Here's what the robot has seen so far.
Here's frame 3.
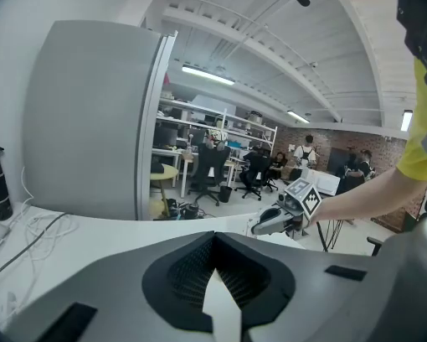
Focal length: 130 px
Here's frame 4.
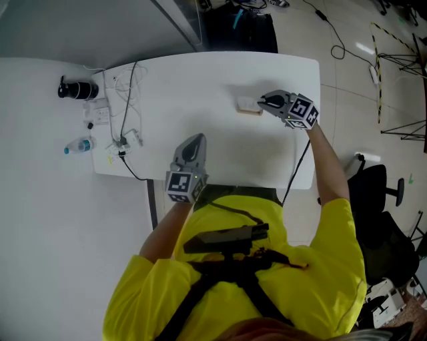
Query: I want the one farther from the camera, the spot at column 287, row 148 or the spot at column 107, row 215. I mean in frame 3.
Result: The spot at column 287, row 148
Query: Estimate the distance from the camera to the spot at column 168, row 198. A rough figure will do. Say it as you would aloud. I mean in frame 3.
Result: Two hundred fifteen centimetres
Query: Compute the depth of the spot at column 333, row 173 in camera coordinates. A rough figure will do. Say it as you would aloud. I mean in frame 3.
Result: Two hundred seventy-eight centimetres
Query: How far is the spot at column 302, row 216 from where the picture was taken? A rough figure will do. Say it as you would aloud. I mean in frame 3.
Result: Twenty-five centimetres
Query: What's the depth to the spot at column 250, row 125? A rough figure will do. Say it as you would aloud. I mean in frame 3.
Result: Three hundred sixty-one centimetres
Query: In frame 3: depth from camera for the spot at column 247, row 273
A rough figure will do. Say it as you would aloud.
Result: Six centimetres
